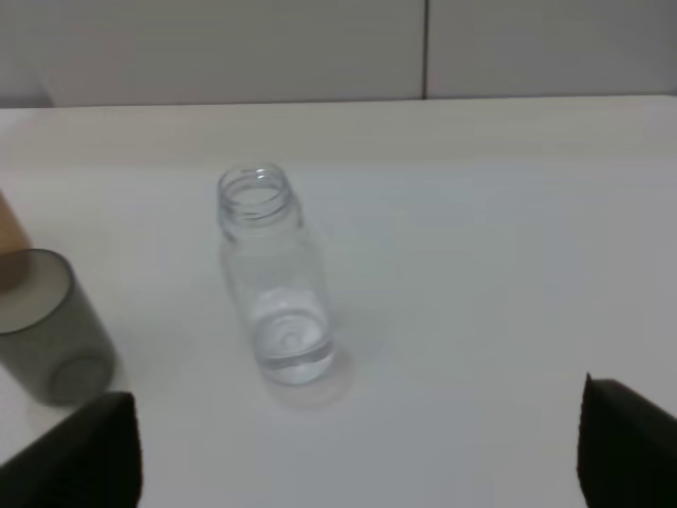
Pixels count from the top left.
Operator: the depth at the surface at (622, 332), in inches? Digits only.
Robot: 16.9
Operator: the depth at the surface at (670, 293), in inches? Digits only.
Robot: 17.7
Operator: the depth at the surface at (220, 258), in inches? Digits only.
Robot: 19.9
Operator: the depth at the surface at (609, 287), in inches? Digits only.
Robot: 18.0
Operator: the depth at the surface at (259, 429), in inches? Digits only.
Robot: 15.7
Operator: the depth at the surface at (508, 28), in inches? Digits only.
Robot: 24.0
